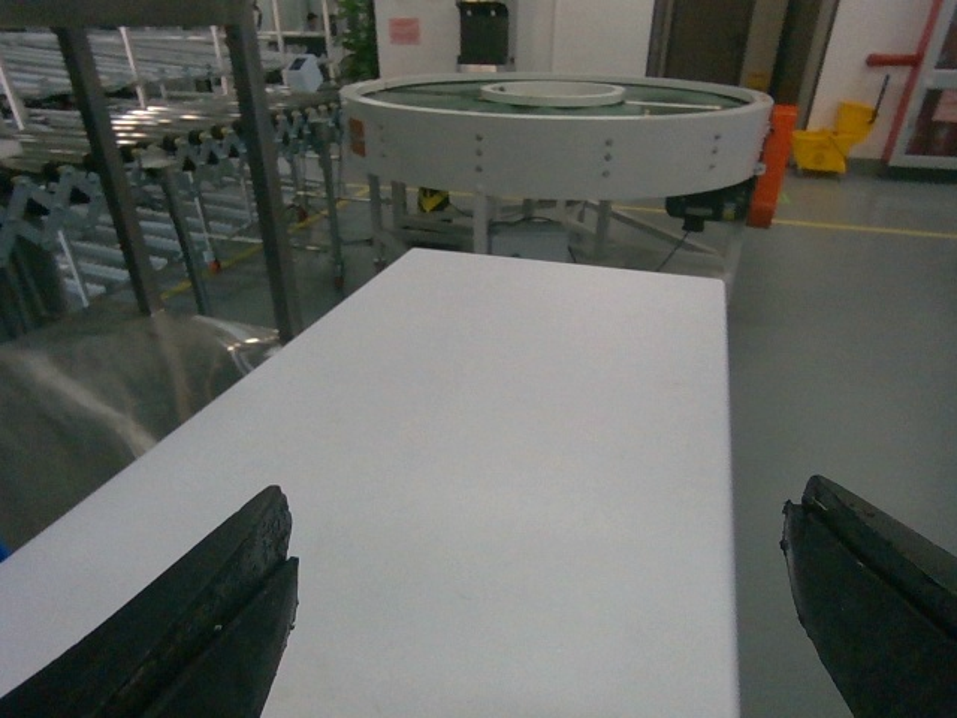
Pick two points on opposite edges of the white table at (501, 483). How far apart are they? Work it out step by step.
Actual size ≈ 50.5 cm
Edge pixels: (106, 483), (731, 483)
Apparent size = 731 − 106 = 625 px
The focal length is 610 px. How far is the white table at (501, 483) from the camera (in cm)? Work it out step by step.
Depth = focal length × actual size ÷ apparent size = 610 × 50.5 ÷ 625 = 49.3 cm
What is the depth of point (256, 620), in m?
0.089
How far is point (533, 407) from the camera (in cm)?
59.9
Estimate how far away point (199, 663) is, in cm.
7.8
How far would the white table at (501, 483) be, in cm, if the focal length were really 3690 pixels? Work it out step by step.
Depth = focal length × actual size ÷ apparent size = 3690 × 50.5 ÷ 625 = 298.2 cm
